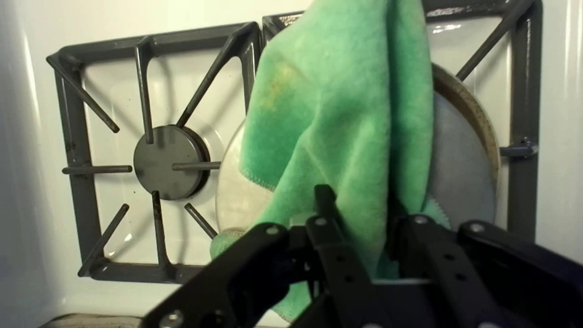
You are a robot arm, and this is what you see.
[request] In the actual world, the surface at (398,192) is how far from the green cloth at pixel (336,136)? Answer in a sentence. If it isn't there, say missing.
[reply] As the crow flies, the surface at (398,192) to the green cloth at pixel (336,136) is 36 mm.
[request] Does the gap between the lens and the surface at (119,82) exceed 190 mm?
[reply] Yes
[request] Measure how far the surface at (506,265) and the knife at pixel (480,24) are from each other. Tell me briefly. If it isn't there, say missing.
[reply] missing
